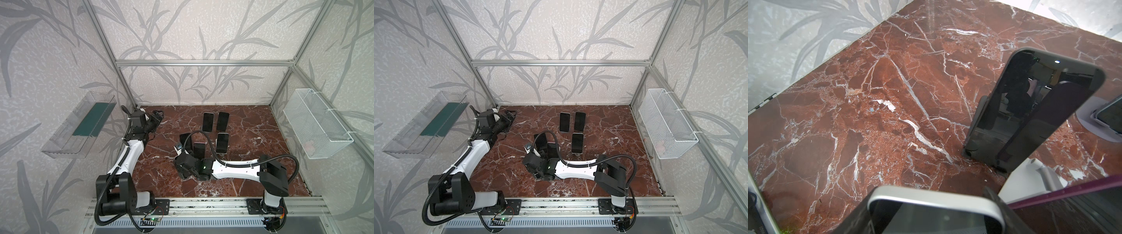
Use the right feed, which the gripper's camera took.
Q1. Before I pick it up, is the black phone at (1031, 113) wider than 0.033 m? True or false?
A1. true

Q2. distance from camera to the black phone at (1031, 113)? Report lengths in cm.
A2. ~13.5 cm

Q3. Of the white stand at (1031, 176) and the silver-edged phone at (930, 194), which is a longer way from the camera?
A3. the white stand

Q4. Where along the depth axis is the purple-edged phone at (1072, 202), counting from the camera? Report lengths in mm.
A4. ~93 mm

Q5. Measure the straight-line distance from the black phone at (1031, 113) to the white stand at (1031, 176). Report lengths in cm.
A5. ~12.3 cm

